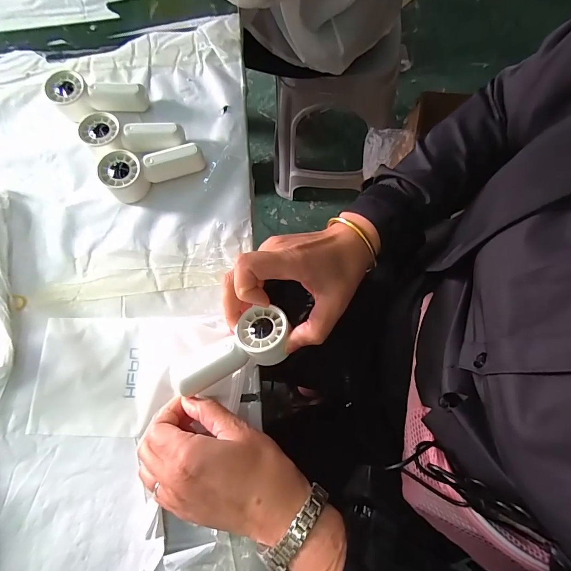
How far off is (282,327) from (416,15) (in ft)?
5.37

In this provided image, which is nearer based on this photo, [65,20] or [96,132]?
[96,132]

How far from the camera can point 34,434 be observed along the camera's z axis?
33.5 centimetres

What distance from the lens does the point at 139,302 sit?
369 mm

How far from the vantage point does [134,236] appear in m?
0.39

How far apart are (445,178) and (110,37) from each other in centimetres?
46.7

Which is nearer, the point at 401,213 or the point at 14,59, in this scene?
the point at 401,213

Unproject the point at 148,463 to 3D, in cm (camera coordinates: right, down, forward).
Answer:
(-10.8, 14.0, 28.1)

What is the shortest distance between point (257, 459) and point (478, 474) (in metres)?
0.18

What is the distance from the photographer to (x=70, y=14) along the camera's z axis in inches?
19.25

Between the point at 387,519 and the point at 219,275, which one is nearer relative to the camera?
the point at 387,519

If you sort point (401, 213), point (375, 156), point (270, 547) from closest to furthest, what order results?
point (270, 547), point (401, 213), point (375, 156)

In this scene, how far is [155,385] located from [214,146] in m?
0.27

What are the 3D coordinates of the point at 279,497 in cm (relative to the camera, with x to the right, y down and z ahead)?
(-0.4, 14.6, 24.6)

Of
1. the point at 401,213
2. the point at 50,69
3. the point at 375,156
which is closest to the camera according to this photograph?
the point at 401,213

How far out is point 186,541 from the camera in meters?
0.30

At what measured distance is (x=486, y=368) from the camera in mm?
225

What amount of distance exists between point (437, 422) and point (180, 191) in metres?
0.35

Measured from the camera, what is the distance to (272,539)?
0.803 feet

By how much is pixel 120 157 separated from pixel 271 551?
38.5 centimetres

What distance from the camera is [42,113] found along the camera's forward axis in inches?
17.32

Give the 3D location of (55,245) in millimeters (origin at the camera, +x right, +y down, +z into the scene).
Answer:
(-250, -44, 389)

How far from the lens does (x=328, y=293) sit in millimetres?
305
